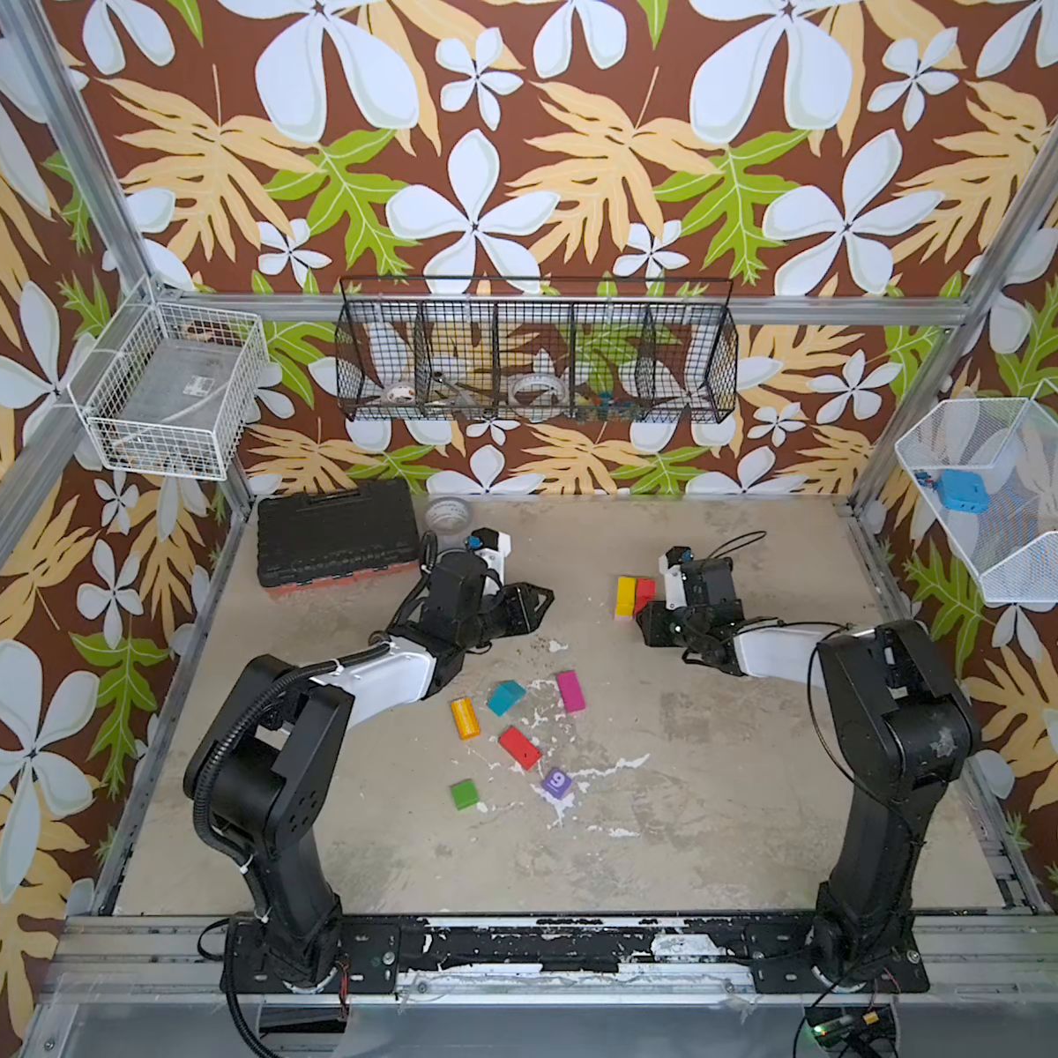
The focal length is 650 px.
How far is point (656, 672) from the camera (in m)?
0.997
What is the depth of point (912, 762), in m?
0.523
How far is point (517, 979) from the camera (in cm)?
74.3
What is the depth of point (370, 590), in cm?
110.5
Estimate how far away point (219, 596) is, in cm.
111.4
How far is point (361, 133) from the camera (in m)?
0.784
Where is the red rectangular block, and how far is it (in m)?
(513, 739), 0.938 m
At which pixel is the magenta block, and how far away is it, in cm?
(567, 681), 99.2 cm
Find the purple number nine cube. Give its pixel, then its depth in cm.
(557, 782), 87.6 cm
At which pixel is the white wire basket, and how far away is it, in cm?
(173, 386), 87.5 cm
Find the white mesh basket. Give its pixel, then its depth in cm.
(1041, 509), 83.0 cm
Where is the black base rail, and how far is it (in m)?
(395, 955), 0.754 m
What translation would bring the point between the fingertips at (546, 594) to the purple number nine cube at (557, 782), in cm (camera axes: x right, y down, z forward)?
1.4, 25.2, -4.8
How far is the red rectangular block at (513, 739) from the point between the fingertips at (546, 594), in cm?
21.6
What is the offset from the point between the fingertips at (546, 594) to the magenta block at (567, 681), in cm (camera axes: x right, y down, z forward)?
3.5, 13.6, 6.8
